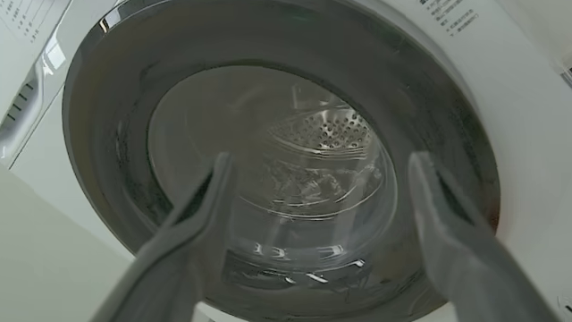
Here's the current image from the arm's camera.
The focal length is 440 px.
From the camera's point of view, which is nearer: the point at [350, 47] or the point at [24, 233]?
point at [350, 47]

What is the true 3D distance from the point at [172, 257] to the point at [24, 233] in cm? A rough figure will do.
137

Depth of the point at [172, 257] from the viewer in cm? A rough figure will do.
9

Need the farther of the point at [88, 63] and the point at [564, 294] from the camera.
point at [564, 294]

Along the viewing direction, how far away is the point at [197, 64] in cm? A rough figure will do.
44

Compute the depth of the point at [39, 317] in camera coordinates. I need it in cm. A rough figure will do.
116

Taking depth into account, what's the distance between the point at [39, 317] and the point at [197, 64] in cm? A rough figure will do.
102

